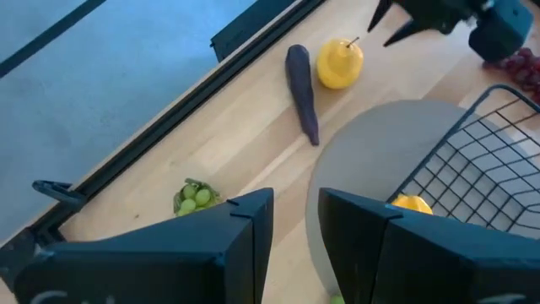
Input: To pick up the purple eggplant located at (297, 62), how wide is it across? No need to be exact.
Output: It measures about 3 centimetres.
Input: Exceeds 10 centimetres in width: the yellow fruit located at (340, 58)?
Output: No.
Input: From end to end, how long is the purple eggplant located at (297, 62)? No need to be exact.
Output: Around 15 centimetres, longest side.
